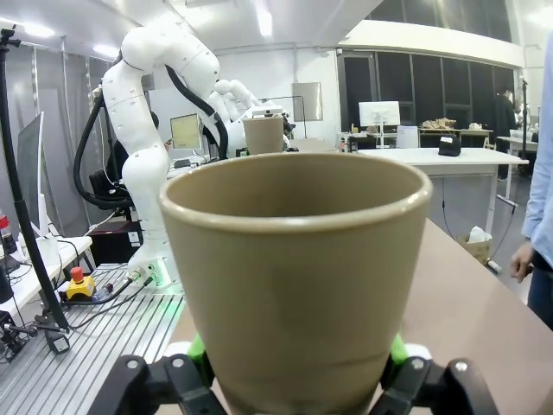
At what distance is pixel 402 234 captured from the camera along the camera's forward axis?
62mm

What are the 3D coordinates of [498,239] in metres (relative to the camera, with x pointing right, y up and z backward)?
(2.133, -0.209, -2.442)

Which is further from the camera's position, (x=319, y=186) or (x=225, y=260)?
(x=319, y=186)

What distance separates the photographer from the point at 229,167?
0.109 meters

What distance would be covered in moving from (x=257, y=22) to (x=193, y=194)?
15.864 ft

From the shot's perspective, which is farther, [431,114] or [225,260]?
[431,114]

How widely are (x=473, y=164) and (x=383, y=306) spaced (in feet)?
6.590

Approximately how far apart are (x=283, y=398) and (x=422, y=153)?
7.044 ft

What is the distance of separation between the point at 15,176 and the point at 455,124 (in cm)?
720.3

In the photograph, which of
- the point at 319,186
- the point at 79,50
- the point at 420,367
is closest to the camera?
the point at 420,367

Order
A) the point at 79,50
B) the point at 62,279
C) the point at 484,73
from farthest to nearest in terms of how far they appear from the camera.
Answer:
1. the point at 484,73
2. the point at 79,50
3. the point at 62,279

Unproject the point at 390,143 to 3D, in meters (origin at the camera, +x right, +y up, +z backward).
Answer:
(1.944, 1.282, -4.946)

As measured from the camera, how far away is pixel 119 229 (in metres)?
2.163

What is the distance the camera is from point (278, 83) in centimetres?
536.5

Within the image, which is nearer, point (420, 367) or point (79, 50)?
point (420, 367)

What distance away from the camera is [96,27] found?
2.809m

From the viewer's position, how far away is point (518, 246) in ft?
7.419

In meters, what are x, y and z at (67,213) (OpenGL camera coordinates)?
(-2.673, 0.065, -3.329)

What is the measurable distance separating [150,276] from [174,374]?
826mm

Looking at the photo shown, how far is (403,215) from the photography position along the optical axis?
0.060 metres

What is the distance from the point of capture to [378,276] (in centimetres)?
6.3

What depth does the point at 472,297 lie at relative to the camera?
0.455 meters

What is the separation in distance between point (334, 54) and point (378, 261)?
611.6cm
